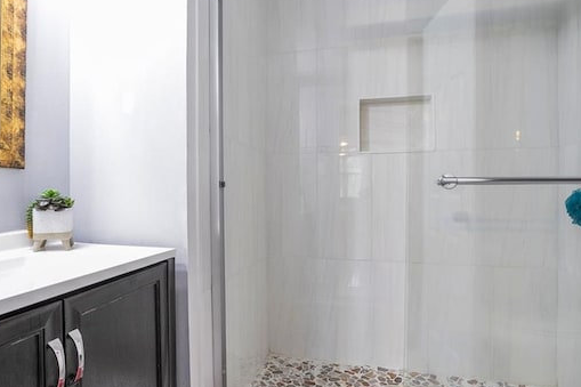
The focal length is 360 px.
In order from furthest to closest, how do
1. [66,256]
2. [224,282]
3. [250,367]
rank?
[250,367]
[224,282]
[66,256]

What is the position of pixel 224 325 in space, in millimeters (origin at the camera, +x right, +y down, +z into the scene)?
(-256, 505, 1348)

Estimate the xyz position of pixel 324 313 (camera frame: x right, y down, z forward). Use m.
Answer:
(0.17, 0.61, 1.85)

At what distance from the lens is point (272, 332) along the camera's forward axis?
73.6 inches

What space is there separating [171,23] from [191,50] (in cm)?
10

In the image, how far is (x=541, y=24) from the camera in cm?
144

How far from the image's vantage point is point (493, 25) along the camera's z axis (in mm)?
1486

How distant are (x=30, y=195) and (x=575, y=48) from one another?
1.94 m

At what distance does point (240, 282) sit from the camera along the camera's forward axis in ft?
5.03

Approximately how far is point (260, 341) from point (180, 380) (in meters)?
0.70

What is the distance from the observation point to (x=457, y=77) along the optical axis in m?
1.50

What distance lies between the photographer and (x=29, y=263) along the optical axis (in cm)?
86

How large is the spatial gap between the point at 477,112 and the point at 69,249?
155 cm

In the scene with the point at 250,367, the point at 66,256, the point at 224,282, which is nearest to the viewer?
the point at 66,256

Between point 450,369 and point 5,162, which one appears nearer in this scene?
point 5,162

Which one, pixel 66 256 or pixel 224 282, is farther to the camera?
pixel 224 282

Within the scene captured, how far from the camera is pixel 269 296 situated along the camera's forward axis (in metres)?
1.87

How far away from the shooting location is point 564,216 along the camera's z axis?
1370 millimetres

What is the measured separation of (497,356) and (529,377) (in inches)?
4.7

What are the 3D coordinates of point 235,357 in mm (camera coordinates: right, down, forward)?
(-228, 672, 1450)

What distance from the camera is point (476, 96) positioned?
1476mm

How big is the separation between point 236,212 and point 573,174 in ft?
4.08

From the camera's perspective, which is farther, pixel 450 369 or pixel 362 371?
pixel 362 371
